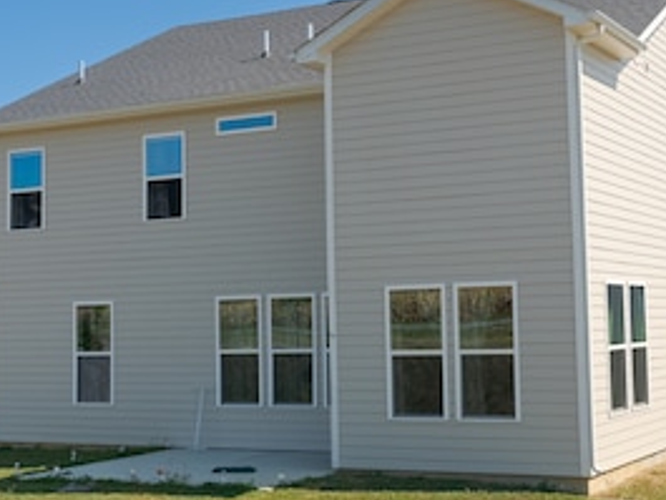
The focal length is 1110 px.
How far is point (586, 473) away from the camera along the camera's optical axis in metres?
12.0

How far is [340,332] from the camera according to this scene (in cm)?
1354

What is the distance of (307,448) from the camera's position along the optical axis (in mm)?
16015

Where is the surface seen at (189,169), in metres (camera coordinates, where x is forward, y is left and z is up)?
(17.20, 2.17, 1.24)

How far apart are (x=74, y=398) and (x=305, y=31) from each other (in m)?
7.09

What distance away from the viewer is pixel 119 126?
17890 millimetres

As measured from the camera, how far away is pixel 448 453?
1292cm

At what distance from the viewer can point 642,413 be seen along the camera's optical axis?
1367cm

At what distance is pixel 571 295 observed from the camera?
12.2 meters

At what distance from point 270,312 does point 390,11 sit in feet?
16.9

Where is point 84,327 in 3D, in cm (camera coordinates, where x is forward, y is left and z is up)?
(1802, 391, -122)

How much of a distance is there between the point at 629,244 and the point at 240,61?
7.41 metres

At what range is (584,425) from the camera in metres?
12.1

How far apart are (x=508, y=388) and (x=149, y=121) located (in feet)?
25.7

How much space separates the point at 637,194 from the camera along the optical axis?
14.0 m

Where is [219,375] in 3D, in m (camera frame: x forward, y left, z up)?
(16.81, 1.66, -1.86)

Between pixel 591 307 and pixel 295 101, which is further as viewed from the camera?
pixel 295 101

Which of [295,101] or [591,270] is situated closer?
[591,270]

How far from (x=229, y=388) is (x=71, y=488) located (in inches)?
148

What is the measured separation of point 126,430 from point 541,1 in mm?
9433
